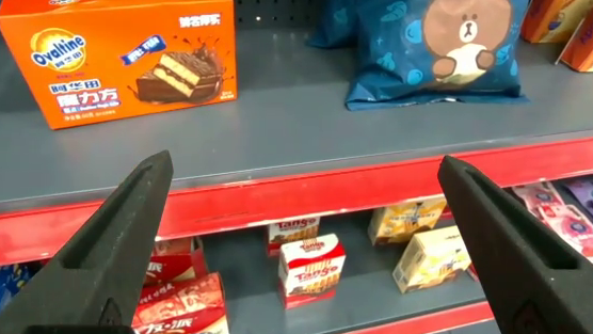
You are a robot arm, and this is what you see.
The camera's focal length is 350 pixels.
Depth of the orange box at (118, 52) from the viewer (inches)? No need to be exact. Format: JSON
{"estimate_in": 12}

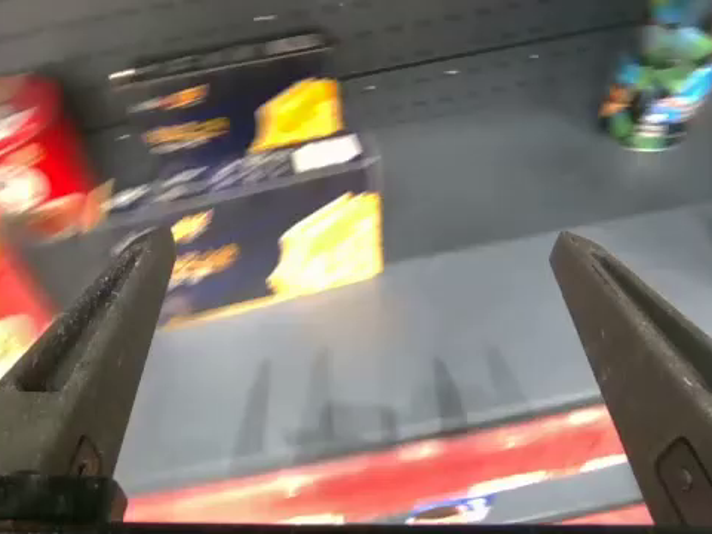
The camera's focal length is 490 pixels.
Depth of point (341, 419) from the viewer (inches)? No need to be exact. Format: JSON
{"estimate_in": 11}

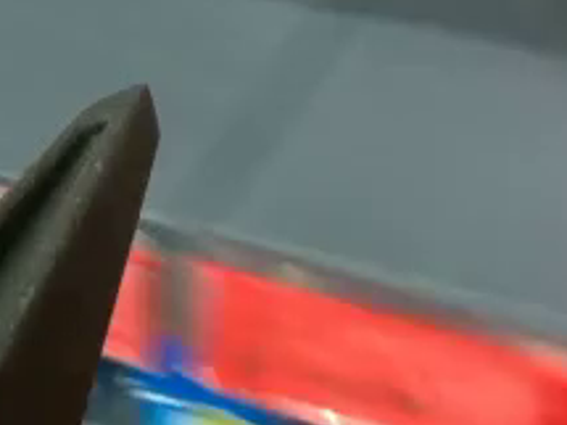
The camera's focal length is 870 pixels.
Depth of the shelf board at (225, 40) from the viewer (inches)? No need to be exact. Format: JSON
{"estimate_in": 14}

